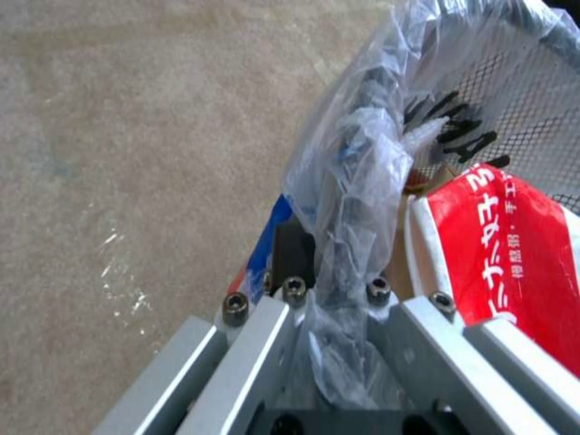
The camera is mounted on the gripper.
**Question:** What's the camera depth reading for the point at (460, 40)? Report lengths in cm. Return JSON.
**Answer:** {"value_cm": 13.1}

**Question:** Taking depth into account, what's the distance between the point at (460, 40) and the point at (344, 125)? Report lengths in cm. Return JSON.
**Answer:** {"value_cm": 7.1}

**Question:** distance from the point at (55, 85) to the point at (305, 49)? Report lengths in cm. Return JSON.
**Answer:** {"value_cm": 54.3}

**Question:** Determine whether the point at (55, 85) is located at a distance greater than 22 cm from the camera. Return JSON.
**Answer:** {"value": true}

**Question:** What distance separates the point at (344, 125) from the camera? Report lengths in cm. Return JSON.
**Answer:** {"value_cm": 10.5}

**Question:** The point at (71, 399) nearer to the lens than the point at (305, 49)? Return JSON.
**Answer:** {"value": true}

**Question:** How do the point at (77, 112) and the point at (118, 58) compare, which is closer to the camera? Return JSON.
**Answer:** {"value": "point at (77, 112)"}

